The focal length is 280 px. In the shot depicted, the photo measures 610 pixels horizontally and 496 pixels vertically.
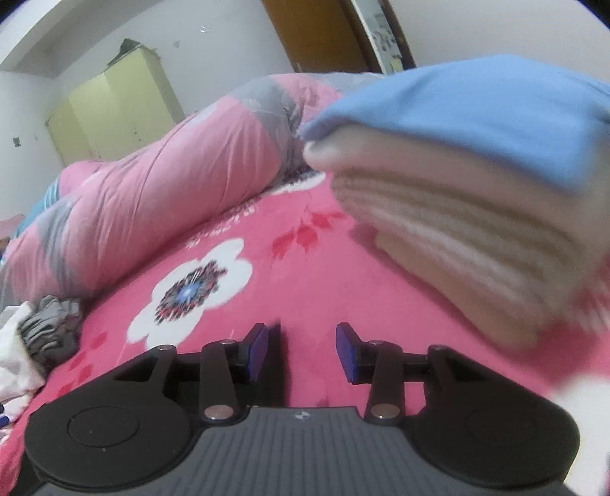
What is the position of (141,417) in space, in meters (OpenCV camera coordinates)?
(-0.035, 0.034, 0.048)

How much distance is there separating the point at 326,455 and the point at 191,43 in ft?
8.98

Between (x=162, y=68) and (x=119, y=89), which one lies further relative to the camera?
(x=162, y=68)

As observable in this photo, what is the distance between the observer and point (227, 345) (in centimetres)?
9.3

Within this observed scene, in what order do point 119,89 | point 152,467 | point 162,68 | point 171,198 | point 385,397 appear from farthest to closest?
point 162,68 → point 119,89 → point 171,198 → point 385,397 → point 152,467

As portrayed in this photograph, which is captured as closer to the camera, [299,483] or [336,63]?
[299,483]

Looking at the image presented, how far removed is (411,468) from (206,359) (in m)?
0.06

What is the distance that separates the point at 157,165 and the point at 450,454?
570 millimetres

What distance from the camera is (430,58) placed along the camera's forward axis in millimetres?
1234

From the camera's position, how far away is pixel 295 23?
165.4 cm

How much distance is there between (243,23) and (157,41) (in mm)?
780

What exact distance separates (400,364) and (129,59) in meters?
2.42

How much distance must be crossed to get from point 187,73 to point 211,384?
2637 millimetres

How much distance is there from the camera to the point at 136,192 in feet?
1.58

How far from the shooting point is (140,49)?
4.663 ft

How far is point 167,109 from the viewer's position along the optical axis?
5.657ft

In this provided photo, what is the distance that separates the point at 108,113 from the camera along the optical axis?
1.56 m

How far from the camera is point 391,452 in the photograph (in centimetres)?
4.3

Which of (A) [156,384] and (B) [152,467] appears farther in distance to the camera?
(A) [156,384]

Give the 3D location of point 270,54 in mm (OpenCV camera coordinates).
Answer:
(-263, -1708, 1890)

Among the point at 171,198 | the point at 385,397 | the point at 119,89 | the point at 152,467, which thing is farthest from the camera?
the point at 119,89

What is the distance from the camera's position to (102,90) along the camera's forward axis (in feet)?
4.77

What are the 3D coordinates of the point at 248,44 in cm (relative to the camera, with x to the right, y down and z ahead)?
(-44.5, -180.4, 182.9)
